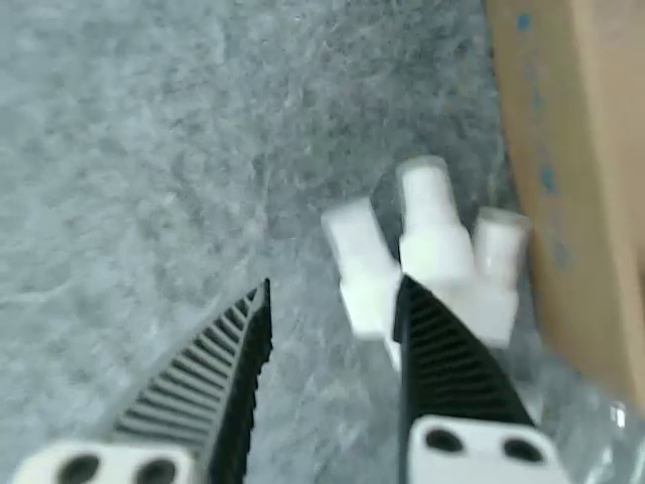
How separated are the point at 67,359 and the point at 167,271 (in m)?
0.050

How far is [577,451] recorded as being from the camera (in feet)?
0.546

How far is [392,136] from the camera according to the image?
0.512 ft

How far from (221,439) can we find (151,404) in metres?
0.017

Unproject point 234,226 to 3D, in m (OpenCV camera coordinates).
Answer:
(-0.031, -0.007, 0.160)

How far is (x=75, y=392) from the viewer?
167mm

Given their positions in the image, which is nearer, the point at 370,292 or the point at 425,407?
the point at 425,407

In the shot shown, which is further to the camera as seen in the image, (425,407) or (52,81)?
(52,81)

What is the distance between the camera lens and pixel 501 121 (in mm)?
157

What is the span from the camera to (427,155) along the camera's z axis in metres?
0.157

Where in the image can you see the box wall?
(573, 151)

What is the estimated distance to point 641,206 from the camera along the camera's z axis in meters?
0.162

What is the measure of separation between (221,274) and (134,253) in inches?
1.24

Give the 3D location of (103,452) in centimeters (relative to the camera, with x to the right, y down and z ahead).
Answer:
(-3.4, 3.3, 7.2)

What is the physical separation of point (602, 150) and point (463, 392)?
6.7 cm

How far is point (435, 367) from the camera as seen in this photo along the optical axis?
96 millimetres

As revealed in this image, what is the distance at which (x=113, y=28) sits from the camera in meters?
0.154
